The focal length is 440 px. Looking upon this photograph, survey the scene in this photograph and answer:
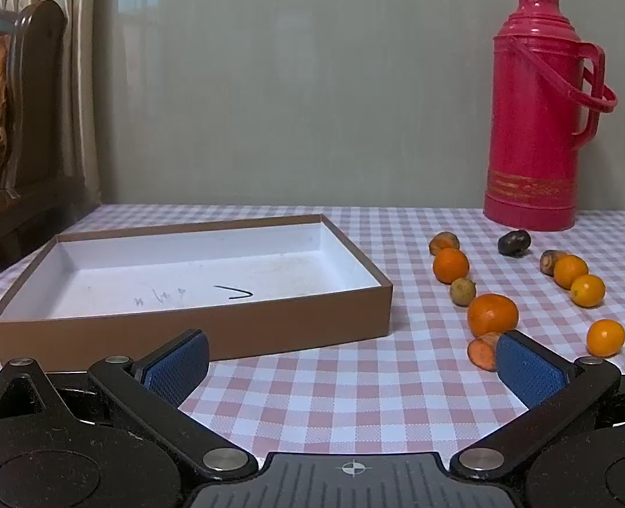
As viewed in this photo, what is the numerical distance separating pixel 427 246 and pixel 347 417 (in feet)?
1.061

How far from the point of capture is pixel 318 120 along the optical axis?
711 mm

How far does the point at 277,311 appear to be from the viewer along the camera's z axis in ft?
1.029

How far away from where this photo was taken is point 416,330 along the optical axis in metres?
0.354

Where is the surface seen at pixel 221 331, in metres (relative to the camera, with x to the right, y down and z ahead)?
(-0.066, 0.056, 0.308)

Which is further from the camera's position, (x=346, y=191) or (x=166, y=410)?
(x=346, y=191)

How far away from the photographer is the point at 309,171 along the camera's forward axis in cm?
74.2

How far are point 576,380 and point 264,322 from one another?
25.1 centimetres

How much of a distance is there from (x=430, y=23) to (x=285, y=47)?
24.5 cm

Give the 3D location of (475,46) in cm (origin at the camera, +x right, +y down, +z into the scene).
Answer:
(26.7, -34.5, 63.3)

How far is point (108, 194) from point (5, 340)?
59.2 centimetres

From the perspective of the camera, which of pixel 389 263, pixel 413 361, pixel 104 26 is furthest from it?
pixel 104 26

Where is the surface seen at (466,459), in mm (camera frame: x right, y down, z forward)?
(24, 33, 61)

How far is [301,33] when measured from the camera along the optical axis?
66.3cm

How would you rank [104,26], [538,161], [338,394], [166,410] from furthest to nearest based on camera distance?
[104,26] > [538,161] > [338,394] > [166,410]

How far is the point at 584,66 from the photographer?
0.559 m

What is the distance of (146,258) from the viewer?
47.8cm

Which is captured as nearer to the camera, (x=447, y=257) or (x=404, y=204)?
(x=447, y=257)

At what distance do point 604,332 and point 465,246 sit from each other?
0.265m

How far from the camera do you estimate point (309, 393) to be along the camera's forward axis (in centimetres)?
28.4

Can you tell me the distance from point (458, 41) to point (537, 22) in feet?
0.520

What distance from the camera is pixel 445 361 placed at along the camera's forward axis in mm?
308
